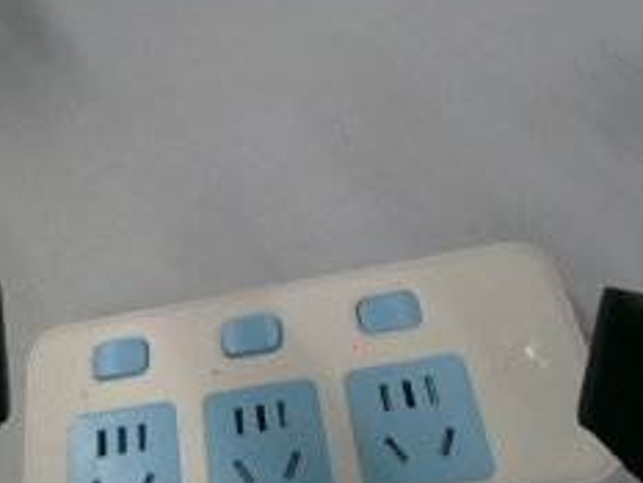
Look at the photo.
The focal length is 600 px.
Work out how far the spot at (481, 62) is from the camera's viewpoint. 26.1cm
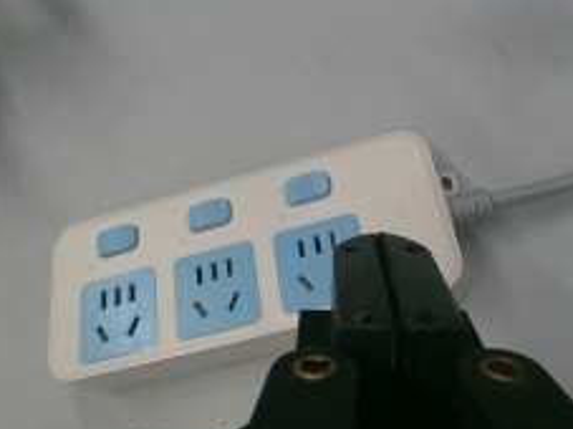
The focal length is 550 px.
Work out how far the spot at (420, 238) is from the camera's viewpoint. 19.9cm
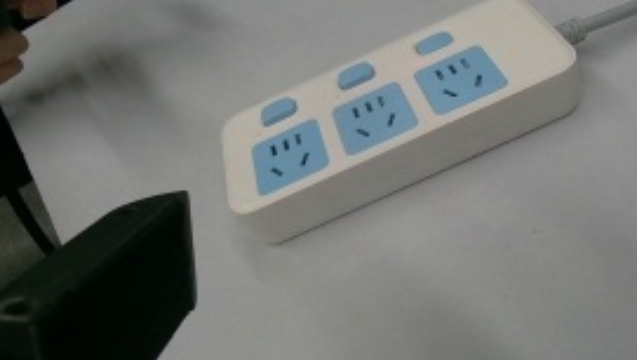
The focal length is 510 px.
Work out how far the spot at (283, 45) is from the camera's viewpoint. 35.2cm
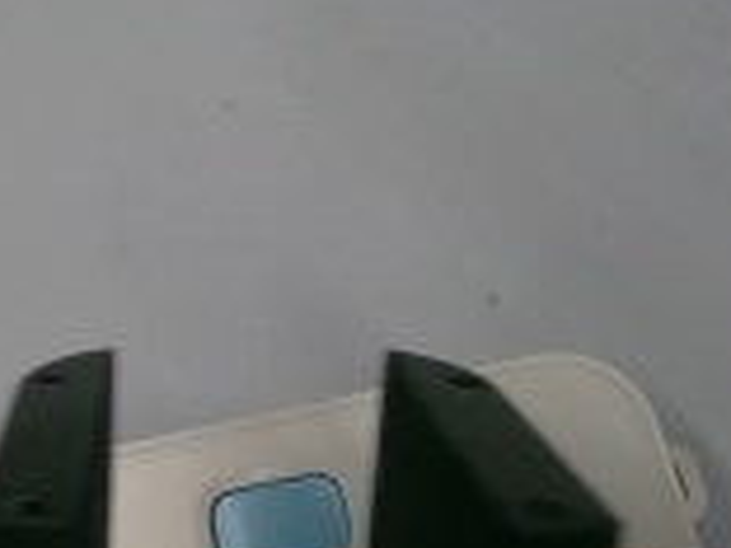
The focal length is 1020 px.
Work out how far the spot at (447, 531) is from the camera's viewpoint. 8.5cm
